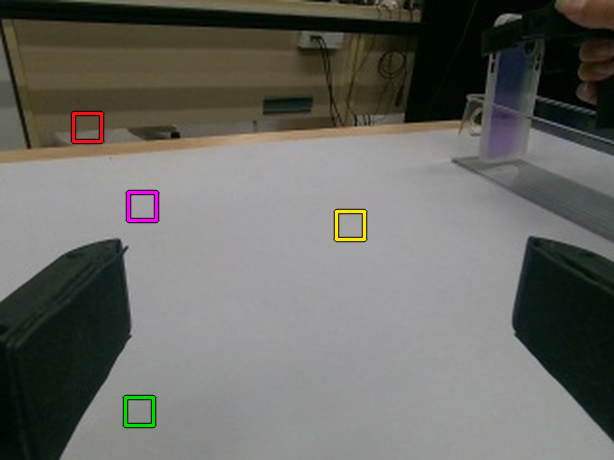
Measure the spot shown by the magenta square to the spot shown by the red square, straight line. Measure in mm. 1214 millimetres
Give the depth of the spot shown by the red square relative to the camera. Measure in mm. 1325 millimetres
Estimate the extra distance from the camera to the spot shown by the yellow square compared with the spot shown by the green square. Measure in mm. 162 millimetres
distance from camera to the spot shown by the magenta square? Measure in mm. 320 millimetres
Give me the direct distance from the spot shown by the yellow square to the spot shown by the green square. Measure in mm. 208 millimetres
